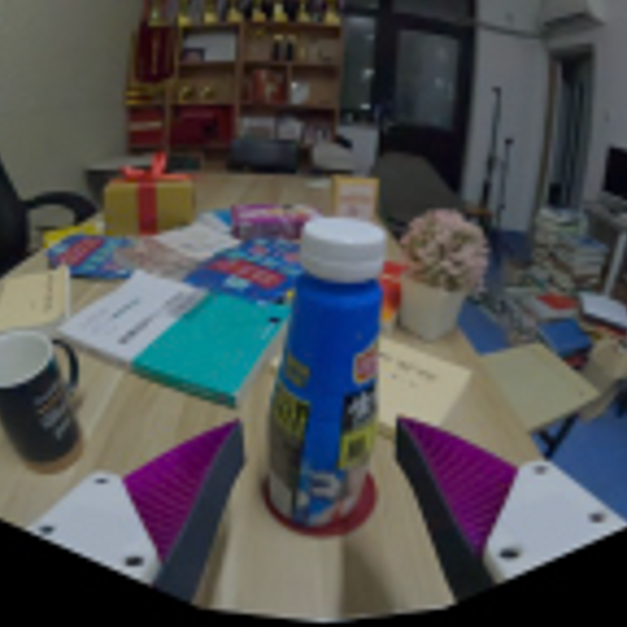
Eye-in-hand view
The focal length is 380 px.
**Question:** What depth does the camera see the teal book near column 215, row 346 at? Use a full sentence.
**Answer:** In this image, the depth of the teal book near column 215, row 346 is roughly 0.42 m.

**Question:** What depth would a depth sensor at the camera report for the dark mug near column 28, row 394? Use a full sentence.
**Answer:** The distance between the lens and the dark mug near column 28, row 394 is 0.21 m.

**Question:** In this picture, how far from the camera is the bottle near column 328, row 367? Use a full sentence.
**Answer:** The bottle near column 328, row 367 sits 0.18 m from the camera.

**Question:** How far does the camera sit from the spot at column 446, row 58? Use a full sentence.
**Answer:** The distance between the camera and the spot at column 446, row 58 comes out to 2.74 m.

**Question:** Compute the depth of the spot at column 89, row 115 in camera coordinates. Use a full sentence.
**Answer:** Judging by eye, the spot at column 89, row 115 is 2.16 m from the camera.

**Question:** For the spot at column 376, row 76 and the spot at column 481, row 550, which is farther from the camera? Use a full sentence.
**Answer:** Between the spot at column 481, row 550 and the spot at column 376, row 76, the one that lies farther from the camera is the spot at column 376, row 76.

